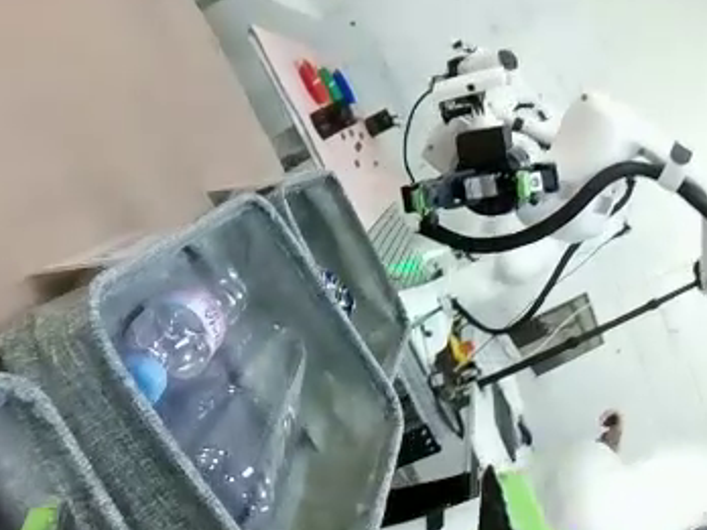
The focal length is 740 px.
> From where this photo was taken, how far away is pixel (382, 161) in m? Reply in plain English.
The camera is 2.56 m from pixel (382, 161).
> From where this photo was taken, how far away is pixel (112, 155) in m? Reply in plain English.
The camera is 0.57 m from pixel (112, 155).
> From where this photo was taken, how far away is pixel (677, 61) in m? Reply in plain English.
The camera is 3.18 m from pixel (677, 61).
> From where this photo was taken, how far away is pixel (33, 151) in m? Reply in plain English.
The camera is 0.46 m from pixel (33, 151).
